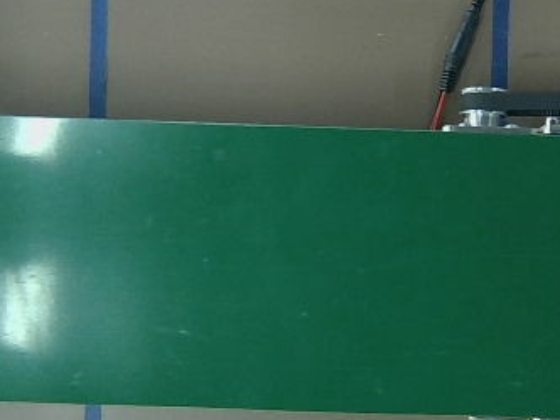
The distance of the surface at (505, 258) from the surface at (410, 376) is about 8.0 cm.
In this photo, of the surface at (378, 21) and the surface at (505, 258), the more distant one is the surface at (378, 21).
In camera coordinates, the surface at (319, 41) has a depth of 47.9 cm.
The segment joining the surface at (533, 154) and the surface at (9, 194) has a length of 27.6 cm.
